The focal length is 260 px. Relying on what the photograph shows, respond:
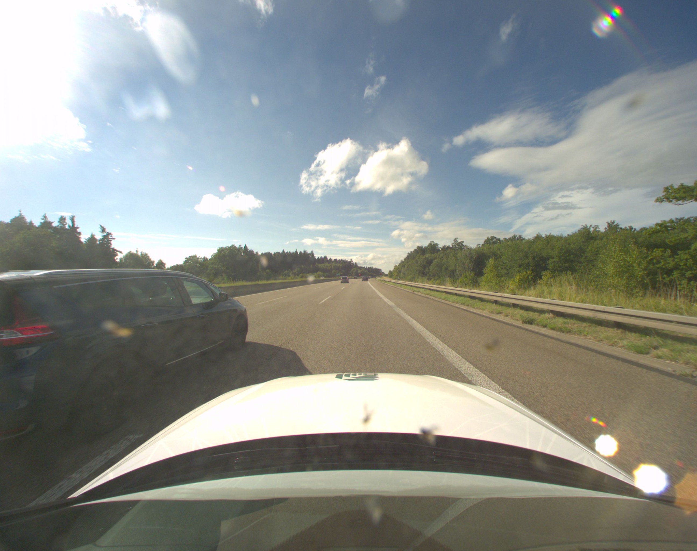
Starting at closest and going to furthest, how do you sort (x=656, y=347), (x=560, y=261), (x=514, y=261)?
(x=656, y=347)
(x=560, y=261)
(x=514, y=261)

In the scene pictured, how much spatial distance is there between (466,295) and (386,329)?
995cm

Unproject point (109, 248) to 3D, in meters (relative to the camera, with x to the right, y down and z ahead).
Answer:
(-68.65, -6.91, 73.46)

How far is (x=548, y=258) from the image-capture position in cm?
4734

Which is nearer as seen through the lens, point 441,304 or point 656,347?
point 656,347

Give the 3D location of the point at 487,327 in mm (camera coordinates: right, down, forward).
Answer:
(3895, 1529, 7545)

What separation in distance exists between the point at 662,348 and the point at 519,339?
7.28 ft

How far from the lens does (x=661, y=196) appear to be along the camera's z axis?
21563 millimetres

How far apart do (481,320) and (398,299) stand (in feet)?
26.4

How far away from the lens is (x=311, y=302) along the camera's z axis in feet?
50.7

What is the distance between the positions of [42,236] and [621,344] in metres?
86.8

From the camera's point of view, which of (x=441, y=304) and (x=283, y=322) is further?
(x=441, y=304)

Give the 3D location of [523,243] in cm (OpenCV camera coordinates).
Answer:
(4333, -776, 6622)

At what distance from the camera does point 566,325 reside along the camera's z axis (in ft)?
22.7

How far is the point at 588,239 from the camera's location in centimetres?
4711

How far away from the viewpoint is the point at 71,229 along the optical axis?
71544mm

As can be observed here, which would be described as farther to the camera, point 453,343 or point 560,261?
point 560,261

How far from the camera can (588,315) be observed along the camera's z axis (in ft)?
20.9

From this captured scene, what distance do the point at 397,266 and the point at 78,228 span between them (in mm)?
90925

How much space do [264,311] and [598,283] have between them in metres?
15.5

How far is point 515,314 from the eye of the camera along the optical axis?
9.05 meters

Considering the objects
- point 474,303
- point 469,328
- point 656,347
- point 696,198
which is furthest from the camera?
point 696,198

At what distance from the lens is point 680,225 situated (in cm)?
2229
